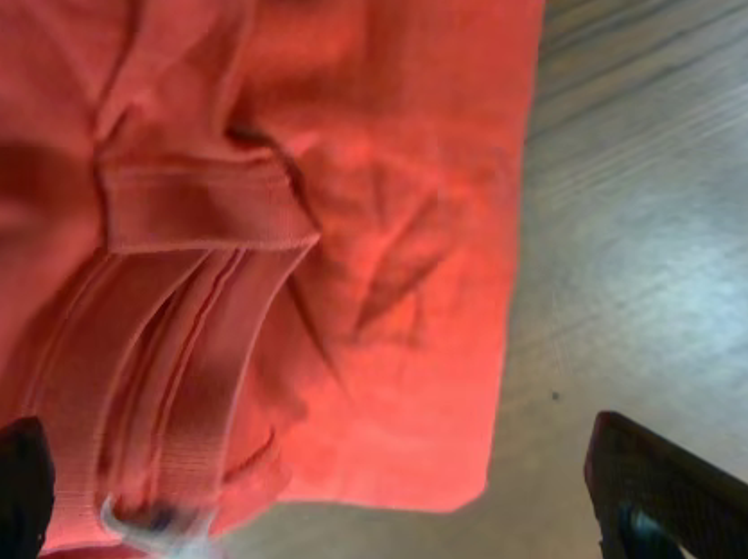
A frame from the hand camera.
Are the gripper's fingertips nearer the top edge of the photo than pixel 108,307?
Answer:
no
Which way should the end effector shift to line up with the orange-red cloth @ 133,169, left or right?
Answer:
left
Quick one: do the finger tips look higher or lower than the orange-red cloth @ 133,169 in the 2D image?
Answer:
lower
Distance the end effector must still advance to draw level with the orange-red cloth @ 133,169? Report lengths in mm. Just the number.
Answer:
81
